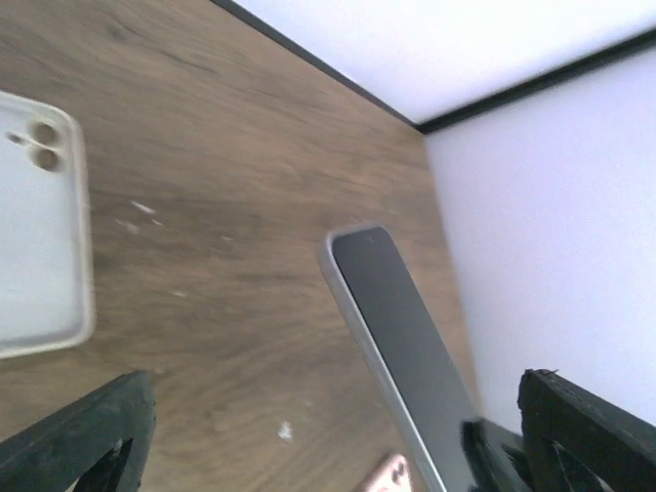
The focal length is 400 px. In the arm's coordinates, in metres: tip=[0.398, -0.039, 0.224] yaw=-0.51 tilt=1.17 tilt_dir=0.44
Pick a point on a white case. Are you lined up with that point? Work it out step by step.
White case: at (46, 279)
Spot straight below the gripper: (9, 412)
Error right in the picture ~ -0.003 m
Error up in the picture ~ 0.073 m
Picture right, in the arm's axes = (cos(yaw), sin(yaw)) = (cos(-0.51), sin(-0.51)) = (0.873, -0.488)
Picture up, in the arm's axes = (-sin(yaw), cos(yaw)) = (0.488, 0.873)
Move = error right * picture right + error up * picture up = -0.003 * (0.873, -0.488) + 0.073 * (0.488, 0.873) = (0.033, 0.065) m
New position = tip + move = (0.398, -0.039) + (0.033, 0.065) = (0.431, 0.026) m
Distance to move = sqrt(0.033**2 + 0.065**2) = 0.073 m
Lined up (within 0.02 m)? 0.073 >= 0.02, so no
